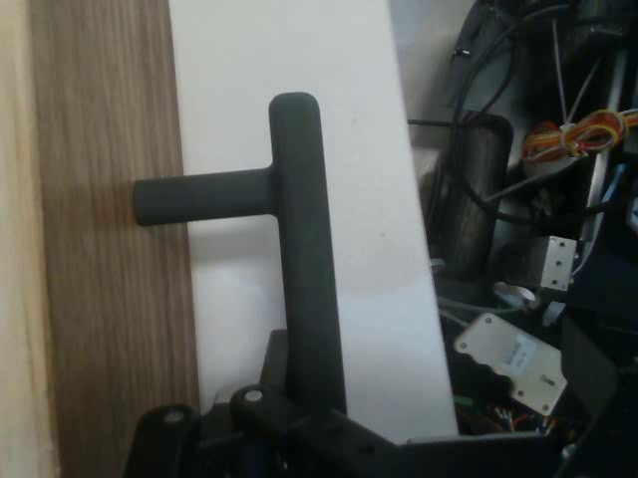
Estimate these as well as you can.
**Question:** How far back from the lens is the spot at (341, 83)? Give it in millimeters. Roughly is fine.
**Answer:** about 241 mm

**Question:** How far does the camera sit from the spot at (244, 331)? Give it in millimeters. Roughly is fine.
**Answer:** about 240 mm

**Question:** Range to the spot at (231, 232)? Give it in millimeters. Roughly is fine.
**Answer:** about 240 mm

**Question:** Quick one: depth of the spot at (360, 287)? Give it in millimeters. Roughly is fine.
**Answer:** about 238 mm

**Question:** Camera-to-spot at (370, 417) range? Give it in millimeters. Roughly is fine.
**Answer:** about 233 mm

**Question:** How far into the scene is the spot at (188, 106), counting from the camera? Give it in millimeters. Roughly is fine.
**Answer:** about 245 mm

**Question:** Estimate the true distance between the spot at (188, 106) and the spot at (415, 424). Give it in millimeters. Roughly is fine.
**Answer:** about 154 mm

